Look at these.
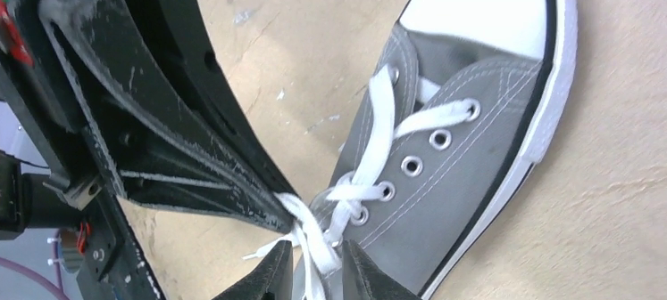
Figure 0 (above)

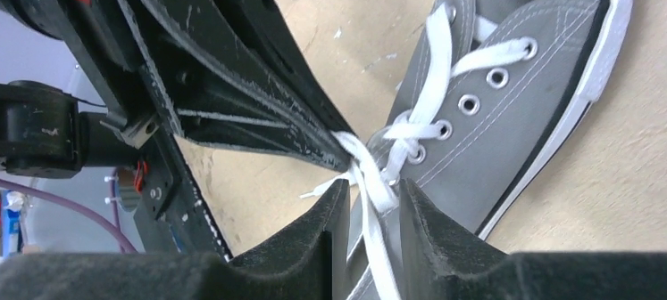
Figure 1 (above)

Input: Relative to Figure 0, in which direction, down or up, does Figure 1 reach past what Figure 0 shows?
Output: Down
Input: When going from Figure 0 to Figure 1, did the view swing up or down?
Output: Down
